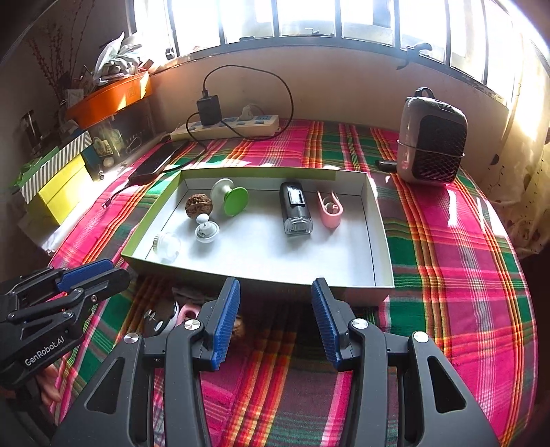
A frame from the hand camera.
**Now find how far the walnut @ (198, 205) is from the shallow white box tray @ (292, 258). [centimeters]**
11.7 cm.

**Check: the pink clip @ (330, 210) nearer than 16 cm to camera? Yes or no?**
No.

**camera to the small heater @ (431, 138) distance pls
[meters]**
0.200 m.

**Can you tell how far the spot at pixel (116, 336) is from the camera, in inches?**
5.6 in.

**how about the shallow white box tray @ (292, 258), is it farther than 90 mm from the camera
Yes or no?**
Yes.

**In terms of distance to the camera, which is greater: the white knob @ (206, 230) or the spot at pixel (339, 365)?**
The white knob @ (206, 230).

